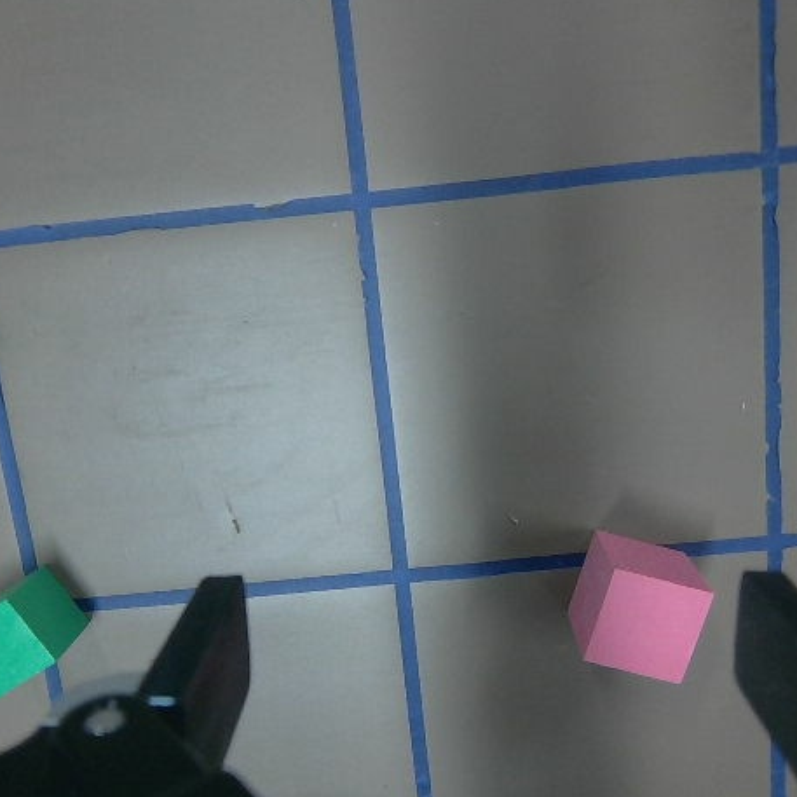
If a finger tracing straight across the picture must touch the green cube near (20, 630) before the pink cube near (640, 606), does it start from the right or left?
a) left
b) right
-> a) left
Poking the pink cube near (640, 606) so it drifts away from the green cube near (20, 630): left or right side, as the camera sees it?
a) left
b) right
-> a) left
